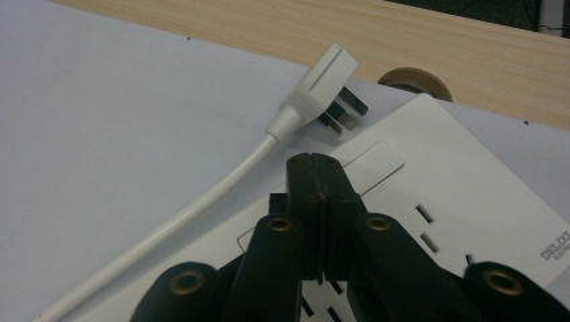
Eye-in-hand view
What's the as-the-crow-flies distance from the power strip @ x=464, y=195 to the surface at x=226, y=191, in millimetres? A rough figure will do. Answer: 96 millimeters
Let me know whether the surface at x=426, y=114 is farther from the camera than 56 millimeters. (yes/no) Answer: yes
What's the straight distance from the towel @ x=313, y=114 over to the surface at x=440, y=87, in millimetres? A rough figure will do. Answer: towel not visible
